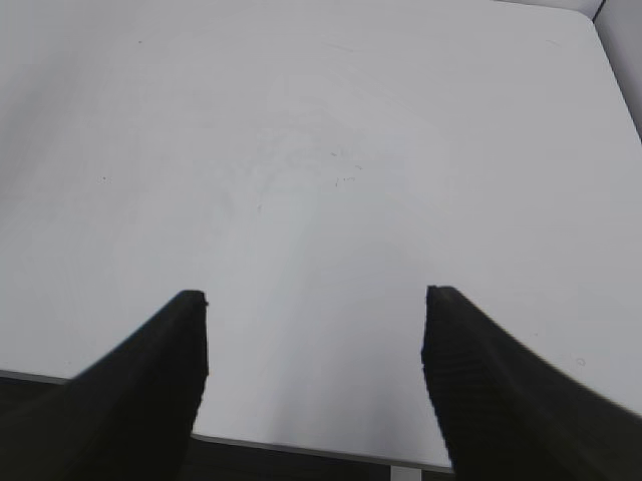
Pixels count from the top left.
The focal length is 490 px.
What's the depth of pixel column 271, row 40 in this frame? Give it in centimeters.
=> 58.6 cm or so.
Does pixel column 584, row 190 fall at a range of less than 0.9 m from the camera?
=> yes
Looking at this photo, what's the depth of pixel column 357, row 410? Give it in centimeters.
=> The camera is 33.5 cm from pixel column 357, row 410.
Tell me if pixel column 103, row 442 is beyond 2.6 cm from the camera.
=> yes
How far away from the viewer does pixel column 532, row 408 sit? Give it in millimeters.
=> Looks like 72 mm.
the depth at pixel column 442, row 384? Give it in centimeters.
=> 10.8 cm from the camera.
